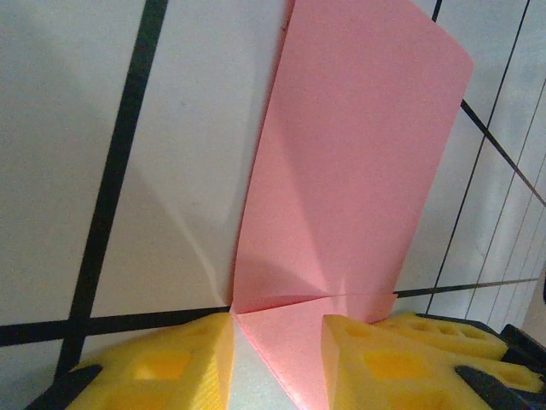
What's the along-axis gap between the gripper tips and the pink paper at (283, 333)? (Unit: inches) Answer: 0.5 inches
